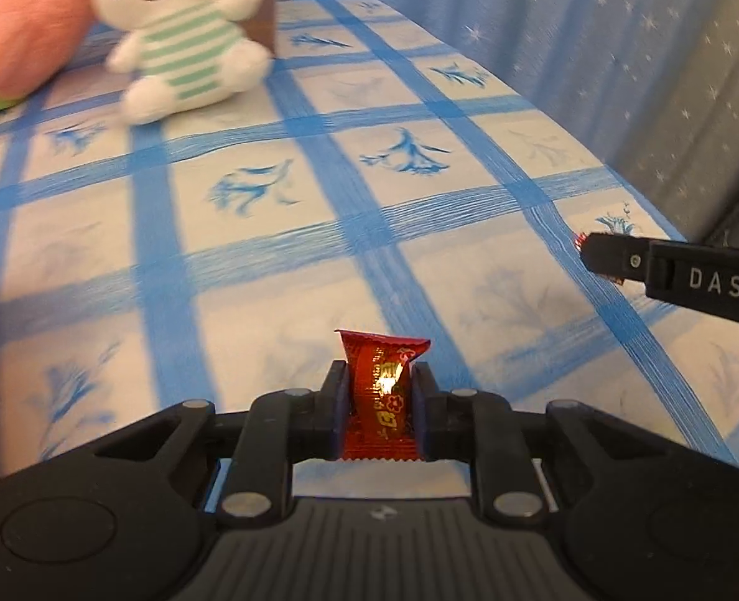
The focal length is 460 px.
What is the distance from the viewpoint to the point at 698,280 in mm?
122

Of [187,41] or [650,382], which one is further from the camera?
[187,41]

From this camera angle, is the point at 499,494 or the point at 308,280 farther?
the point at 308,280

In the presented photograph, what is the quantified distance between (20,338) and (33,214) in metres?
0.096

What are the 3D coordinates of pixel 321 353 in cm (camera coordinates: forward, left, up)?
(21.7, 2.3, -2.5)

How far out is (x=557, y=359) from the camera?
22.8 cm

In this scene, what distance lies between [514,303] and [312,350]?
0.369 ft

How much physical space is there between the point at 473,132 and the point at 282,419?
1.014ft

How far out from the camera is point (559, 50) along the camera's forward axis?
0.625 meters

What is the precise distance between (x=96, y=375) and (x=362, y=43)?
1.315 ft

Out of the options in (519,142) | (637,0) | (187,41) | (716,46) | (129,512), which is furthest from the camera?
(716,46)

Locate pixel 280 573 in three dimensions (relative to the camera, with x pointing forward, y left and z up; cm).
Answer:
(5.0, 1.1, -3.4)

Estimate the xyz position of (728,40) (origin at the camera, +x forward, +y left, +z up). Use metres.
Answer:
(0.639, -0.761, 0.529)

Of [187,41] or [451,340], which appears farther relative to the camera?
[187,41]

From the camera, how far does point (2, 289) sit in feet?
0.682

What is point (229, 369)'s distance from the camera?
0.207 m

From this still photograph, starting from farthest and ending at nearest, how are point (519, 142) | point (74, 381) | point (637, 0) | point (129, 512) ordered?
point (637, 0) > point (519, 142) > point (74, 381) > point (129, 512)

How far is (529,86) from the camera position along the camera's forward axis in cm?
65.5

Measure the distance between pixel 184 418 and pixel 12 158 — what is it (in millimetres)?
330

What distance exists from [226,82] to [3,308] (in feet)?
0.716

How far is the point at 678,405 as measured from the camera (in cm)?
21.6

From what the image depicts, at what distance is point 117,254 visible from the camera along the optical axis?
0.234 meters

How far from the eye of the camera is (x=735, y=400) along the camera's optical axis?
217 millimetres
